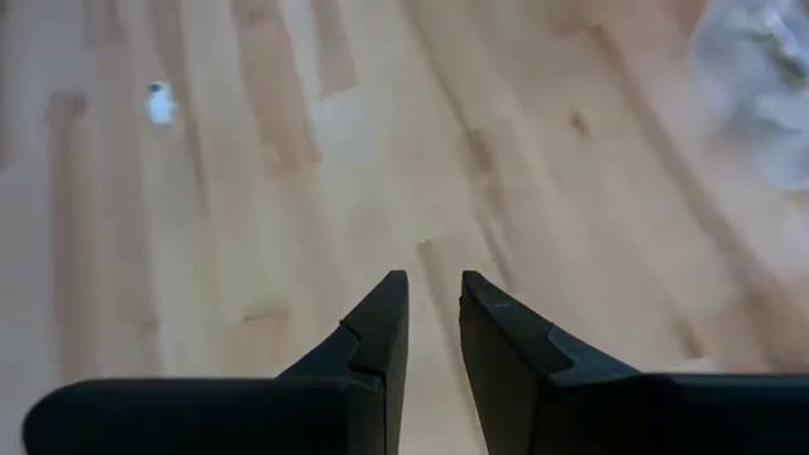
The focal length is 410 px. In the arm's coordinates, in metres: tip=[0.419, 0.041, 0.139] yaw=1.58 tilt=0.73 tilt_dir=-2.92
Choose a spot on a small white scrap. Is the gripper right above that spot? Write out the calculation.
Small white scrap: pixel (161, 106)
Going straight down, the gripper lands at: (466, 339)
Offset right in the image ~ -0.225 m
Offset up in the image ~ 0.177 m
Image right, in the arm's axes = (cos(yaw), sin(yaw)) = (cos(1.58), sin(1.58)) = (-0.009, 1.000)
Image up, in the arm's axes = (-sin(yaw), cos(yaw)) = (-1.000, -0.009)
Move = offset right * image right + offset up * image up = -0.225 * (-0.009, 1.000) + 0.177 * (-1.000, -0.009) = (-0.175, -0.227) m
New position = tip + move = (0.419, 0.041) + (-0.175, -0.227) = (0.244, -0.186) m
Distance to move = sqrt((-0.175)**2 + (-0.227)**2) = 0.287 m
Lined up (within 0.02 m)? 0.287 >= 0.02, so no
